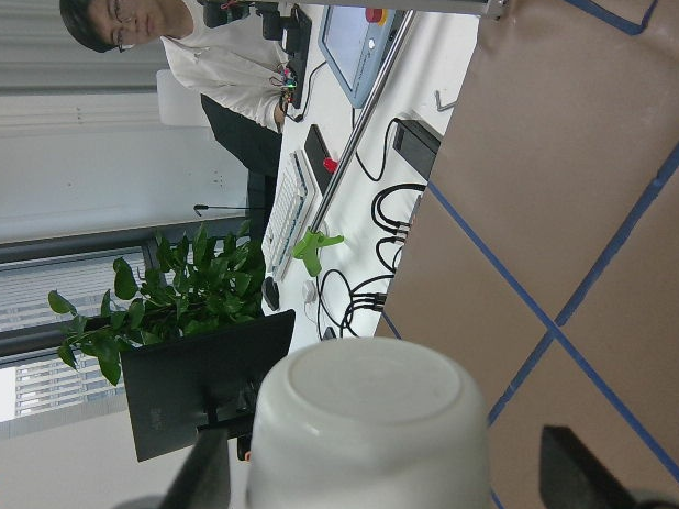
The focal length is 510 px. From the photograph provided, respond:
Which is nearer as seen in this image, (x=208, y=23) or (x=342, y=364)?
(x=342, y=364)

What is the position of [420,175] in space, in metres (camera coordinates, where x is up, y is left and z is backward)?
(0.120, -0.122, -0.773)

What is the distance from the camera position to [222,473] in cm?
13.9

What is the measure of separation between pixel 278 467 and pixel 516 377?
464mm

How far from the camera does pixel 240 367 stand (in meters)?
1.018

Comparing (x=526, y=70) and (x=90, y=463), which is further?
(x=90, y=463)

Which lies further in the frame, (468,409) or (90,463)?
(90,463)

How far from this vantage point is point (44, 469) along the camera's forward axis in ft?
7.384

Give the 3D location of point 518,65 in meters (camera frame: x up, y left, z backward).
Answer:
(0.174, -0.164, -0.469)

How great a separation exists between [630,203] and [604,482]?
0.335 metres

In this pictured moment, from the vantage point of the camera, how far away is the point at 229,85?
1556 mm

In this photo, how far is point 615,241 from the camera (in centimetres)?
40.6

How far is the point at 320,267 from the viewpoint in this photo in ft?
3.535

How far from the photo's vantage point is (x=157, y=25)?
52.62 inches

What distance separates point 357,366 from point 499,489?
542 mm

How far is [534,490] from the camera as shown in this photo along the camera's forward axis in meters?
0.533

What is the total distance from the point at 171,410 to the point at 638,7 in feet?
3.285
